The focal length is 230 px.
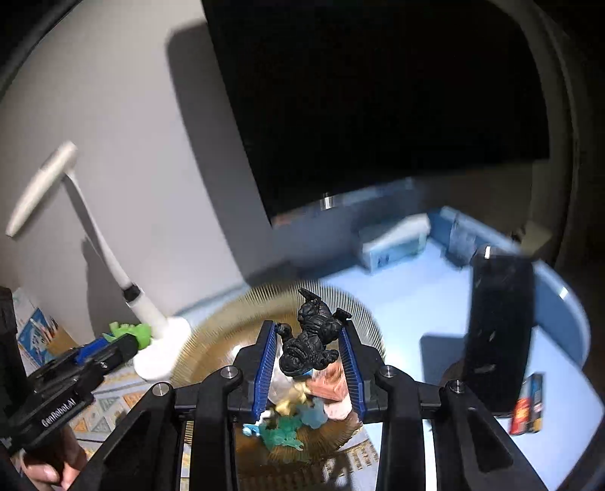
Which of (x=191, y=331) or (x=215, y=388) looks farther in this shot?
(x=191, y=331)

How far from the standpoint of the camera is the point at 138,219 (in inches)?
13.58

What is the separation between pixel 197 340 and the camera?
303 millimetres

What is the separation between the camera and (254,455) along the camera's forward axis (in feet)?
0.601

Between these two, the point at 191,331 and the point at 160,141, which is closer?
the point at 160,141

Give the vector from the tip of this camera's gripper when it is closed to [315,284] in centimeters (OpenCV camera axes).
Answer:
(1.4, -1.3, 20.2)

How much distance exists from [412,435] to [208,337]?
326 millimetres

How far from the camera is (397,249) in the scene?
1.339 ft

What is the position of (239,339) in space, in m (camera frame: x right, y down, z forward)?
(-0.102, 0.112, 0.342)

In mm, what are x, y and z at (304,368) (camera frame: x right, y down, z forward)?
(0, 55, 118)

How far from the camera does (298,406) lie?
239 mm

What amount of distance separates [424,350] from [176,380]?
32.9cm

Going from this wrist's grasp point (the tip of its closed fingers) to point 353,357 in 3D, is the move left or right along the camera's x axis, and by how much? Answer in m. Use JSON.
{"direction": "right", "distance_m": 0.020}

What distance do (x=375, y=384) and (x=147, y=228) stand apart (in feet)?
1.452

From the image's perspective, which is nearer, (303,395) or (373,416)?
(373,416)

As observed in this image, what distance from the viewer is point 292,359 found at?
121 mm

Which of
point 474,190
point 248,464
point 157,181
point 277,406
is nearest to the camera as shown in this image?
point 248,464

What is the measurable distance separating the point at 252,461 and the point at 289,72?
439mm

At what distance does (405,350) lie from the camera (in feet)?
0.919

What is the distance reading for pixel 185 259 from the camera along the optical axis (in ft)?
1.352

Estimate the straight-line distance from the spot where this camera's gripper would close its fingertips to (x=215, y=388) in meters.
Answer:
0.069

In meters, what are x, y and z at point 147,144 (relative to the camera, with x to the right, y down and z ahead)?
(-0.265, -0.209, 0.286)

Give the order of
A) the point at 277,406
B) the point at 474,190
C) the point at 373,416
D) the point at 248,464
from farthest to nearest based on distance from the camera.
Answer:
the point at 474,190
the point at 277,406
the point at 248,464
the point at 373,416

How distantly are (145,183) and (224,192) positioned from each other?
5.94 inches

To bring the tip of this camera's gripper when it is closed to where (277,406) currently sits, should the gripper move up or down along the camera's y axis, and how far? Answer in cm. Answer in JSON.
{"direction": "down", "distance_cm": 13.0}

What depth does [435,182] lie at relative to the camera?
45.7cm

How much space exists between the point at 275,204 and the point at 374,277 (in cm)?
22.7
